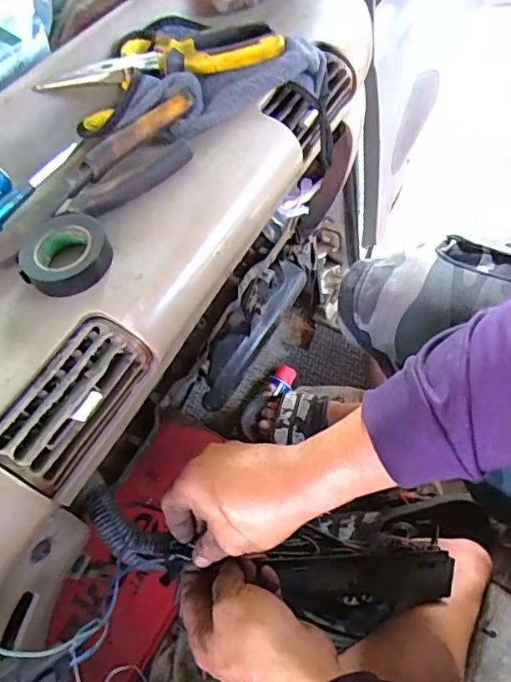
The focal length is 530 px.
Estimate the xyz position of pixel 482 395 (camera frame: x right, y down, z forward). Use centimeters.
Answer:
(13.5, 3.2, 31.7)

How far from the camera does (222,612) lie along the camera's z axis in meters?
0.375

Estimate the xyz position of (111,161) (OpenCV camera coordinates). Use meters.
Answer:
(-0.105, -0.131, 0.390)

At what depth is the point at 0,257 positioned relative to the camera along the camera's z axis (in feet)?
1.157

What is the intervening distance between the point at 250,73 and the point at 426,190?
2051mm

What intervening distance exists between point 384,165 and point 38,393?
2.780 feet

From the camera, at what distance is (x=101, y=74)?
0.416m

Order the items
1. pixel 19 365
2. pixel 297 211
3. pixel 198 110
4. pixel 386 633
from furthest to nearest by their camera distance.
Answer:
1. pixel 297 211
2. pixel 386 633
3. pixel 198 110
4. pixel 19 365

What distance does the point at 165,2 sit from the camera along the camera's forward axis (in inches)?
18.33

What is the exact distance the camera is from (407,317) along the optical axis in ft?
1.361

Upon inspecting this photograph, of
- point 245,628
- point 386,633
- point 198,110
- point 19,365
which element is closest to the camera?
point 19,365

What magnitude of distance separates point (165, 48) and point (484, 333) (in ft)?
1.075

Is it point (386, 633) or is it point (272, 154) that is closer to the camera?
point (272, 154)

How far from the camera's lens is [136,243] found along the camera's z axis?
1.176ft

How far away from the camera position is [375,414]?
0.352m

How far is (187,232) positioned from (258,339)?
1.247 ft

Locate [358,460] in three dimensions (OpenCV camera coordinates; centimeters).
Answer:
(6.8, 7.8, 35.2)

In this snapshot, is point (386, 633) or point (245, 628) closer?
point (245, 628)

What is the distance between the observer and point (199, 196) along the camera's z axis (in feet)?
1.248

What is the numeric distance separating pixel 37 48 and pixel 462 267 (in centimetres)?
42.5

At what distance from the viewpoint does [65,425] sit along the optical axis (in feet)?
1.047

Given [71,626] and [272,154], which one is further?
[71,626]

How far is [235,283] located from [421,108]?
59.0 cm
